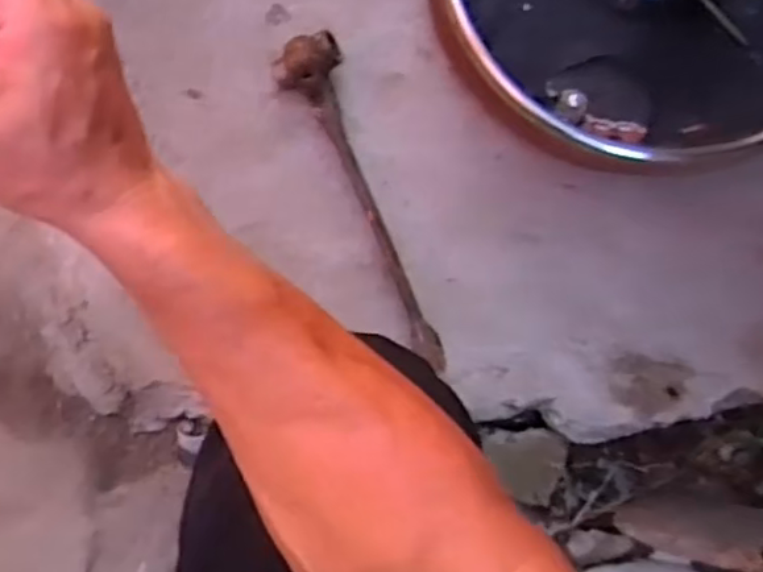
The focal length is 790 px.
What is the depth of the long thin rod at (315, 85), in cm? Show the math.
Opposite edges: (321, 30), (440, 373)
Physical size ≈ 28.5 cm
Apparent size = √((440 − 321)² + (373 − 30)²) = 363 px
Distance from the camera = focal length × physical size ÷ apparent size = 790 × 28.5 ÷ 363 = 62.0 cm
